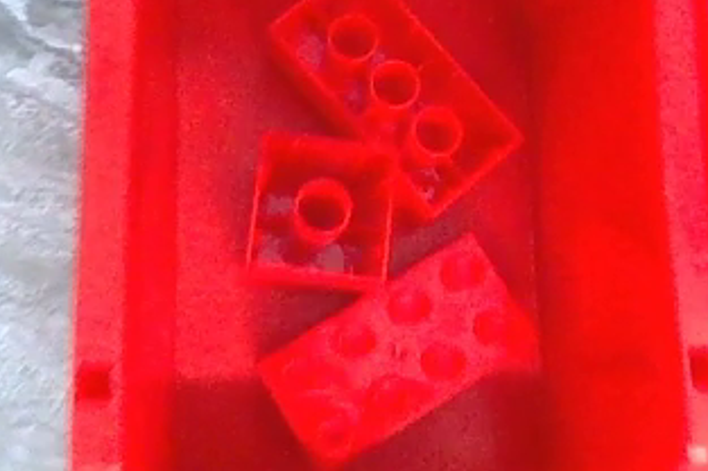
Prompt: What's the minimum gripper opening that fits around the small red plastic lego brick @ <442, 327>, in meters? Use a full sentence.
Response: The small red plastic lego brick @ <442, 327> is approximately 0.031 m in width.

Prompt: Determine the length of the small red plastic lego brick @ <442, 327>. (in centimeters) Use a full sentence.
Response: The estimate for the length of the small red plastic lego brick @ <442, 327> is 6.4 cm.

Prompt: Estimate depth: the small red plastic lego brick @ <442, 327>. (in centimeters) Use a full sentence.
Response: Measured from the camera, the small red plastic lego brick @ <442, 327> is 22.0 cm away.

